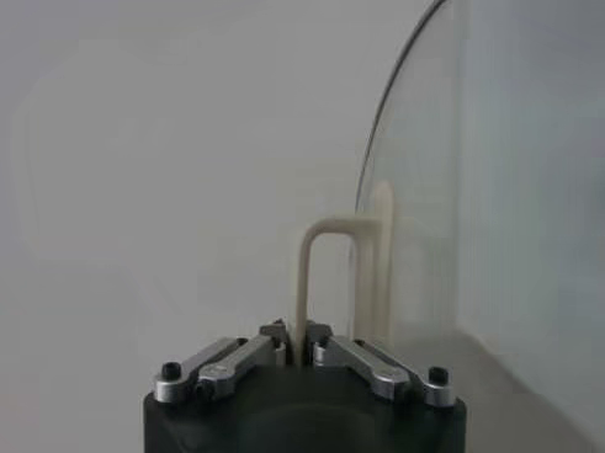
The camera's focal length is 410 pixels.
The spot at pixel (117, 281) and the spot at pixel (90, 227): distance? In m, please. Round it. 0.09 m
Are the camera and the spot at pixel (90, 227) separated by more than 1.1 m? Write 1 for yes and 0 for no. 0
How far into the scene is the spot at pixel (319, 196), counting from the camera? In m, please. Round it. 0.57 m
distance from the spot at pixel (254, 245) to the spot at pixel (343, 284)? In m, please. Round it. 0.14 m
